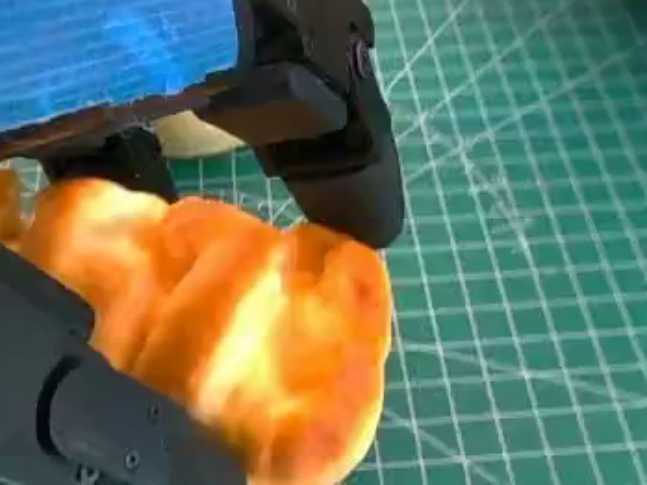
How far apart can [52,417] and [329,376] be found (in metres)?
0.063

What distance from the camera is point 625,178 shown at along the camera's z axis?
0.708 feet

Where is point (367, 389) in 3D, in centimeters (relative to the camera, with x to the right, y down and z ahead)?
(0.8, 2.8, 13.6)

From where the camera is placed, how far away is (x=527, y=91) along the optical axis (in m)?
0.234

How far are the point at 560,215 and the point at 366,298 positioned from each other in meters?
0.088

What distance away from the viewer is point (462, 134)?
0.222 meters

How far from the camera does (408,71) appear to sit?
0.236 meters

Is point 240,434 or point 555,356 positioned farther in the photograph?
point 555,356

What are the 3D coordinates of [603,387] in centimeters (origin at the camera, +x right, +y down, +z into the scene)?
(6.6, 3.5, 17.8)

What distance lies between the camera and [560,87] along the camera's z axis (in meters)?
0.236

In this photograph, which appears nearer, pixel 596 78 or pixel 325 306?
pixel 325 306

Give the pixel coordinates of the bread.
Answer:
(238, 335)

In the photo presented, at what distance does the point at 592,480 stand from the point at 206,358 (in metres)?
0.096

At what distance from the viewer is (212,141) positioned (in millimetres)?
211

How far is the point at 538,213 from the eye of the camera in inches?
8.15

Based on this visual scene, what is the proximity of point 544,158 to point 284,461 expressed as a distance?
0.430ft

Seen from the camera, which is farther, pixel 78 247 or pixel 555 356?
pixel 555 356

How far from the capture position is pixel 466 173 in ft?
0.702
